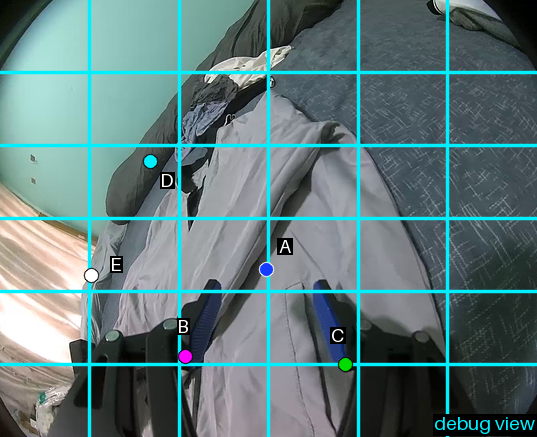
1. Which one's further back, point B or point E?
That would be point E.
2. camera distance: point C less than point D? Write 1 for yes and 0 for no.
1
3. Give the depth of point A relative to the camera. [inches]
Depth: 7.1 inches.
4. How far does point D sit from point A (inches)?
approx 37.0 inches
